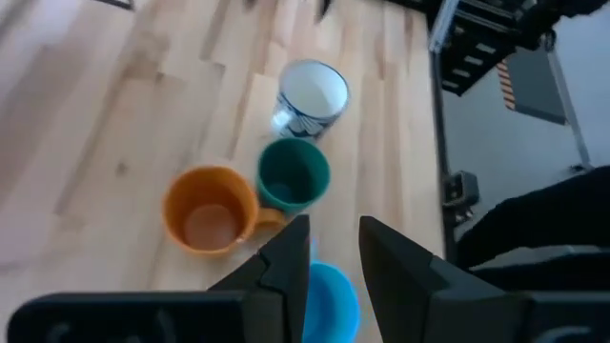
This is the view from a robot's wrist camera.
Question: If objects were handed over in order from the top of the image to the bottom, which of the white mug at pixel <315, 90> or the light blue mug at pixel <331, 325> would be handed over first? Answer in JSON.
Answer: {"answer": "the white mug"}

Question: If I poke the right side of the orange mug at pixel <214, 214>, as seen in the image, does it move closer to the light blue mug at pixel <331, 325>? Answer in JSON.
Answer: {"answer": "no"}

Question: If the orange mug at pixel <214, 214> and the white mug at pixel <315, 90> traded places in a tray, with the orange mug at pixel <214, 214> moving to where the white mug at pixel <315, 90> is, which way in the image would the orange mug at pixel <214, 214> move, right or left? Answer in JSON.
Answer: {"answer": "right"}

